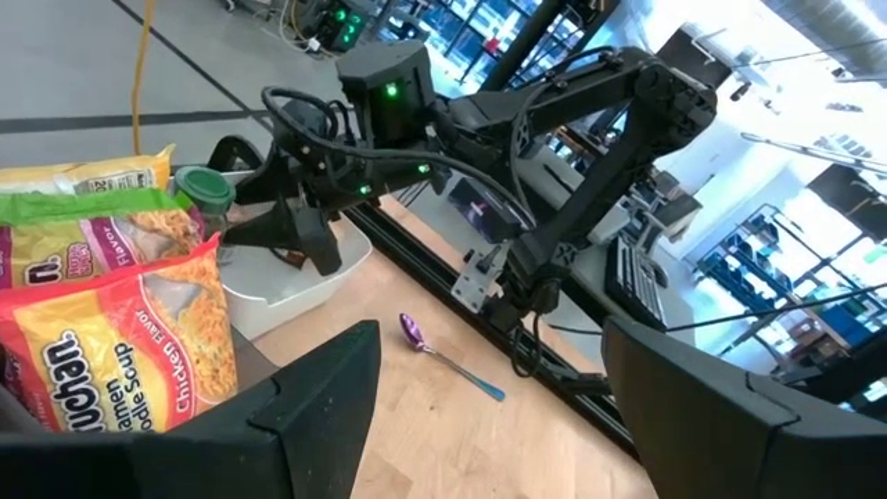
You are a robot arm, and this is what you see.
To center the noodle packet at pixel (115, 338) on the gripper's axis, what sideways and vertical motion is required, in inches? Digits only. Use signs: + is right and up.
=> (-7.3, -2.6)
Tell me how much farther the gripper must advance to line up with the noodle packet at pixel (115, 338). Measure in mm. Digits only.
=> 107
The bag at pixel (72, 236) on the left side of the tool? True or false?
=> true
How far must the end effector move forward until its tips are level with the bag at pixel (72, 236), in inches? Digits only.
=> 4.8
